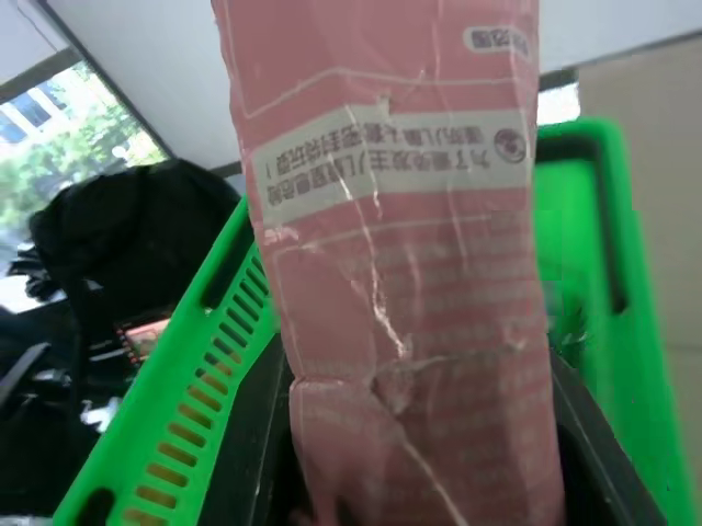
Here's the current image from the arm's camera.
the surface at (381, 437) distance from viewpoint: 6 centimetres
the surface at (119, 253) camera range: 81 centimetres
the surface at (211, 353) depth estimate: 32 centimetres
farther from lens, the surface at (252, 90) or the surface at (93, 334): the surface at (93, 334)
foreground pick, the surface at (104, 203) vs the surface at (294, 163): the surface at (294, 163)
